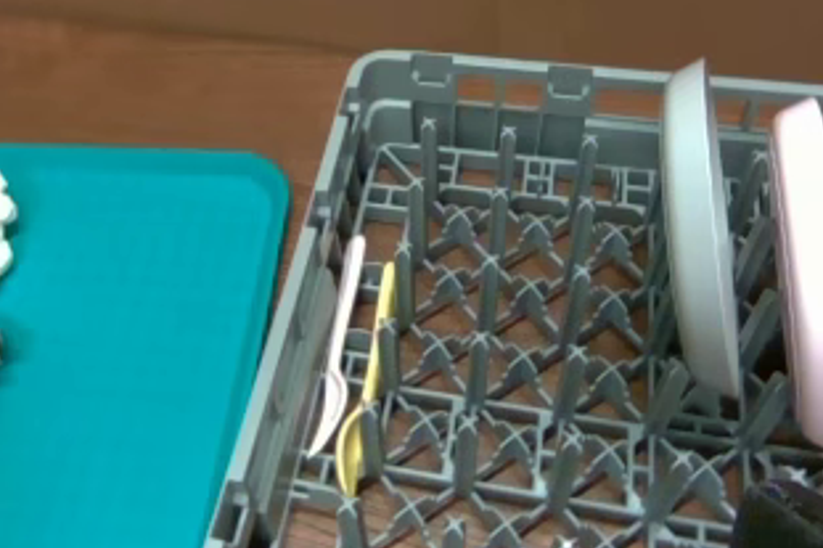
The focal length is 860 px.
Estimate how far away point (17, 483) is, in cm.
53.8
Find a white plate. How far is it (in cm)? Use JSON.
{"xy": [697, 223], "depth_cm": 38.9}
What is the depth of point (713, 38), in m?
0.657
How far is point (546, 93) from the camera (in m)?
0.589
